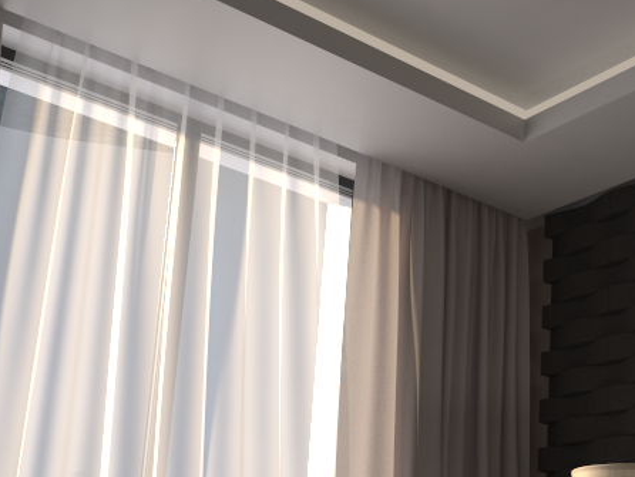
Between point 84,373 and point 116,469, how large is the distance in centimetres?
33

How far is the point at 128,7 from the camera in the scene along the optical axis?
390 centimetres

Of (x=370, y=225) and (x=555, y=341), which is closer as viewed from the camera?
(x=370, y=225)

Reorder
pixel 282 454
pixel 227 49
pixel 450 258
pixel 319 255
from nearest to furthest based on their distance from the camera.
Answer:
pixel 227 49
pixel 282 454
pixel 319 255
pixel 450 258

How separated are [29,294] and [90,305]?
8.8 inches

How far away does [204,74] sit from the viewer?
14.1 ft

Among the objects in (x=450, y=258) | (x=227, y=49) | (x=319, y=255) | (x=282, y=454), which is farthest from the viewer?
(x=450, y=258)

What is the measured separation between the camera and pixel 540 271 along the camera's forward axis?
17.7ft

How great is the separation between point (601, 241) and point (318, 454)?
148 centimetres

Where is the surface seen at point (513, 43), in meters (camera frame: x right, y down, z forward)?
(0.67, -0.66, 4.30)

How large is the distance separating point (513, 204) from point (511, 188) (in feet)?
0.59

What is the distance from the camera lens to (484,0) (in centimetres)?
405

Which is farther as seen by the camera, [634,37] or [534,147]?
[534,147]

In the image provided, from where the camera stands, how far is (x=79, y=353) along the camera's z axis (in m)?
3.92

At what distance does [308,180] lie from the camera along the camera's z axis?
15.3 ft

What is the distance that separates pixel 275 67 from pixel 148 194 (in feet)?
1.95

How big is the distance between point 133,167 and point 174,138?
172 millimetres

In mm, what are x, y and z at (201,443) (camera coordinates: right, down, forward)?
(-382, 675, 4099)

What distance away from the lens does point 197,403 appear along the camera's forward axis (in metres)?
4.12

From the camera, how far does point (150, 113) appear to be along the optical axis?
4.31 m

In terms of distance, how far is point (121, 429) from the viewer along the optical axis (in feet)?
13.1

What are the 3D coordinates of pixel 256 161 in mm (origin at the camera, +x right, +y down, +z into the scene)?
(-217, -276, 4589)
